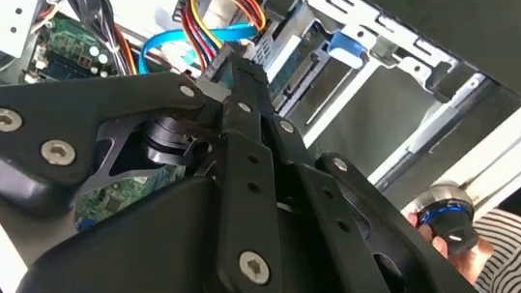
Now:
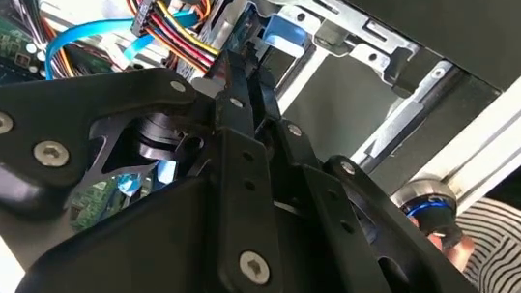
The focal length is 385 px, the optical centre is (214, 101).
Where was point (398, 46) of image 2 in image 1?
[441, 60]
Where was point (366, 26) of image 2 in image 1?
[416, 43]
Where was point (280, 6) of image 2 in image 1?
[345, 25]
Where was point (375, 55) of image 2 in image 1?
[419, 67]
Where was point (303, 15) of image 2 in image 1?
[362, 33]
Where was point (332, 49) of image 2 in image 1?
[382, 61]
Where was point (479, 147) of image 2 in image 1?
[497, 156]
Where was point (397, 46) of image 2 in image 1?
[440, 60]
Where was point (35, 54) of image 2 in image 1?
[96, 57]
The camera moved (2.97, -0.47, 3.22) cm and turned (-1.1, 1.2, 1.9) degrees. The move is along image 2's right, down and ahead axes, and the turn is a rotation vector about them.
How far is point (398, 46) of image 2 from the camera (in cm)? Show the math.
Same point in image 1: (441, 60)
Lens distortion: small
With the camera's turn undone = (441, 60) rotated by (1.1, -1.2, -1.9) degrees = (429, 46)
Shift in x = 429 - 398 = 31 px
Pixels from centre = 429 - 214 = 215 px
Depth = (focal length * move right - pixels from centre * move ahead) / shift = (385 * 2.97 - 215 * 3.22) / 31 = (1143.45 - 692.3) / 31 = 451.15 / 31 = 14.6 cm
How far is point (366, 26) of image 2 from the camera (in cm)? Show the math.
Same point in image 1: (416, 43)
Lens distortion: small
With the camera's turn undone = (416, 43) rotated by (1.1, -1.2, -1.9) degrees = (404, 30)
Shift in x = 404 - 366 = 38 px
Pixels from centre = 404 - 214 = 190 px
Depth = (focal length * move right - pixels from centre * move ahead) / shift = (385 * 2.97 - 190 * 3.22) / 38 = (1143.45 - 611.8) / 38 = 531.65 / 38 = 14.0 cm
